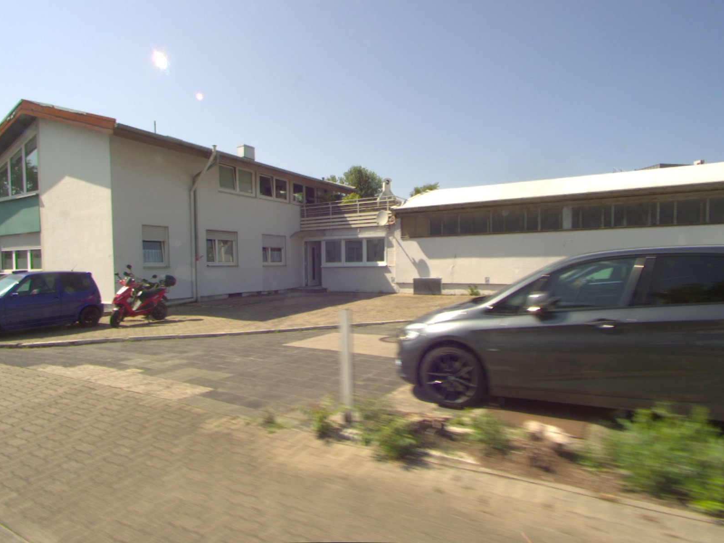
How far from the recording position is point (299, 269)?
21608 millimetres

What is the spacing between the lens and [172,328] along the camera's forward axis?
33.4ft

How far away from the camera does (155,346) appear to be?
7.95 metres

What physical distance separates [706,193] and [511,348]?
14107mm

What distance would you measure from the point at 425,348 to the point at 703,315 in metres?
2.34

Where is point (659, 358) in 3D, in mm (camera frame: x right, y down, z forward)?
(2429, 687, 3772)

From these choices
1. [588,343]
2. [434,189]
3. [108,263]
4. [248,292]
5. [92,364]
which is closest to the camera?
[588,343]

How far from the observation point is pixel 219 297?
55.4 ft

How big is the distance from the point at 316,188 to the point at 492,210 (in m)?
9.49

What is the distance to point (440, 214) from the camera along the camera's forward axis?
1852 cm

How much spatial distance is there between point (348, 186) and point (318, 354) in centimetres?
1825

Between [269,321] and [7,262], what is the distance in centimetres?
1355

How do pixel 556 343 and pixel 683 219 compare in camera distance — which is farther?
pixel 683 219

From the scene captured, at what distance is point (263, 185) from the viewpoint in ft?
71.6

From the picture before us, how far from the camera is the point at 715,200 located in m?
14.4

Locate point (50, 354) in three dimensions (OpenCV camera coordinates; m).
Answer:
(-5.26, 1.35, 7.18)

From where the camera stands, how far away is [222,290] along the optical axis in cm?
1714

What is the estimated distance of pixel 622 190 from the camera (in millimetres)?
15105

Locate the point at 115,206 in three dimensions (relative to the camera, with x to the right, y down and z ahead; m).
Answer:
(-7.58, -1.93, 13.28)

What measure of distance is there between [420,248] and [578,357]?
14999 mm

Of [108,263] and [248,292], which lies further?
[248,292]

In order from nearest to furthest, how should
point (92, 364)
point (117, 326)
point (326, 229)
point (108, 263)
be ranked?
point (92, 364) < point (117, 326) < point (108, 263) < point (326, 229)
